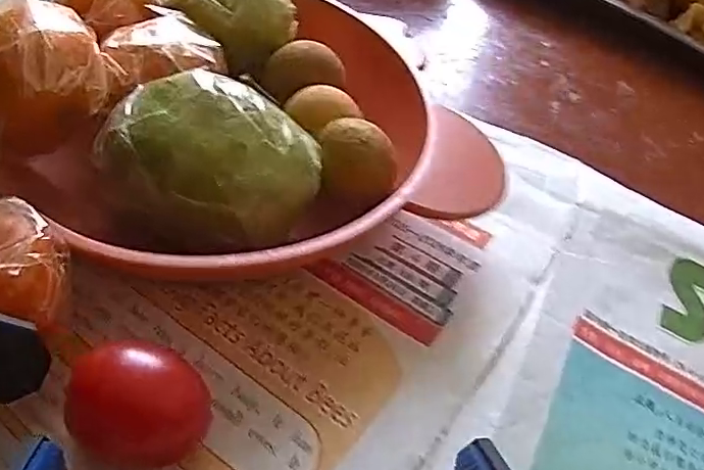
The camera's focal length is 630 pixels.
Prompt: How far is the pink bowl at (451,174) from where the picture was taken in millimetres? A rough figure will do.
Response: 157 millimeters

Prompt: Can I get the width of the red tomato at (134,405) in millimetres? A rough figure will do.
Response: 29 millimeters

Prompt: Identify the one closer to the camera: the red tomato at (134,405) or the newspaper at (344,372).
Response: the red tomato

